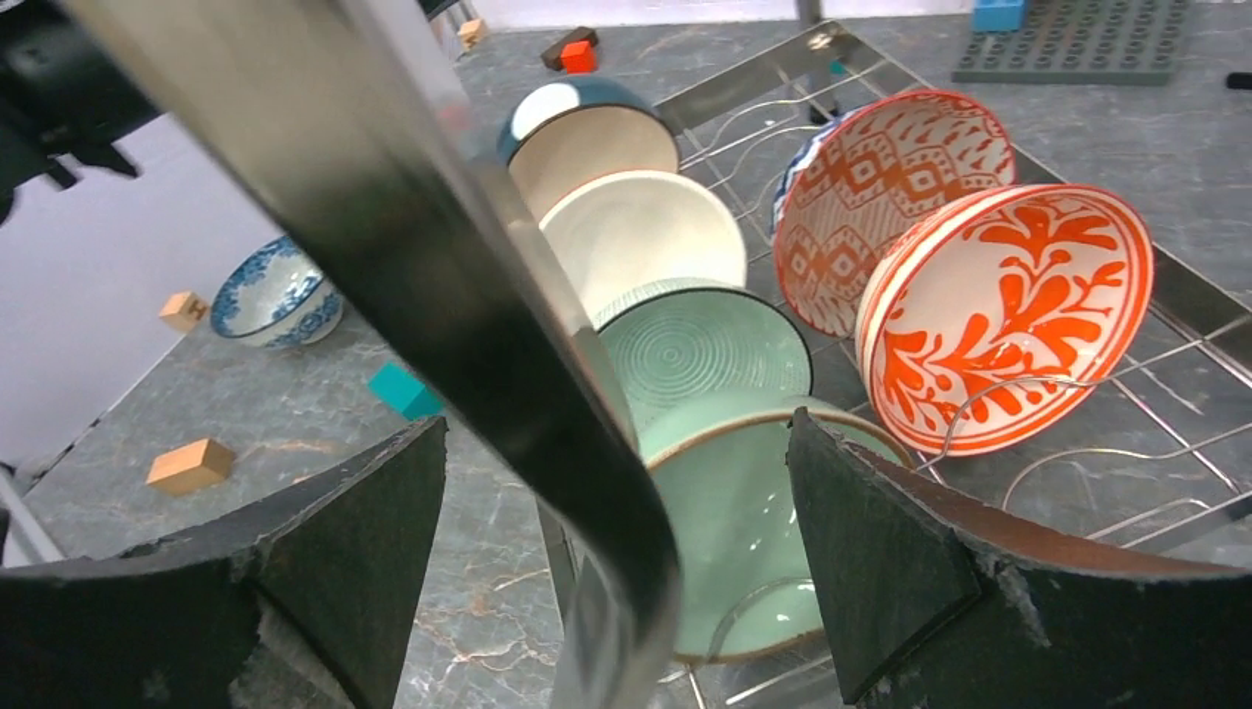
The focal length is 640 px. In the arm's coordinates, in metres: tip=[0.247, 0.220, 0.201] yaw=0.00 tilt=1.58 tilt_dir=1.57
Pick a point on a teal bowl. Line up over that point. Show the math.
Teal bowl: at (697, 338)
Where the gripper would land: (721, 591)
Offset right in the image ≈ 0.007 m (as if seen from straight overhead; perspective puts the point's pixel left of the landing spot)
Offset up in the image ≈ 0.088 m
Image right, in the arm's axes = (cos(yaw), sin(yaw)) = (cos(0.00), sin(0.00)) = (1.000, 0.000)
Image up, in the arm's axes = (-sin(yaw), cos(yaw)) = (0.000, 1.000)
Move = offset right · image right + offset up · image up = 0.007 · (1.000, 0.000) + 0.088 · (0.000, 1.000) = (0.007, 0.088) m
Target = tip + move = (0.247, 0.220) + (0.007, 0.088) = (0.254, 0.308) m
Distance to move = √(0.007² + 0.088²) = 0.088 m
Already lined up (within 0.02 m)? 0.088 ≥ 0.02, so no
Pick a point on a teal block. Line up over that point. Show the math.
Teal block: at (402, 392)
Where the gripper would land: (721, 591)
Offset right in the image ≈ -0.215 m
Offset up in the image ≈ 0.175 m
Image right, in the arm's axes = (cos(yaw), sin(yaw)) = (cos(0.00), sin(0.00)) = (1.000, 0.000)
Image up, in the arm's axes = (-sin(yaw), cos(yaw)) = (0.000, 1.000)
Move = offset right · image right + offset up · image up = -0.215 · (1.000, 0.000) + 0.175 · (0.000, 1.000) = (-0.215, 0.175) m
Target = tip + move = (0.247, 0.220) + (-0.215, 0.175) = (0.032, 0.395) m
Distance to move = √((-0.215)² + 0.175²) = 0.277 m
Already lined up (within 0.02 m)? 0.277 ≥ 0.02, so no
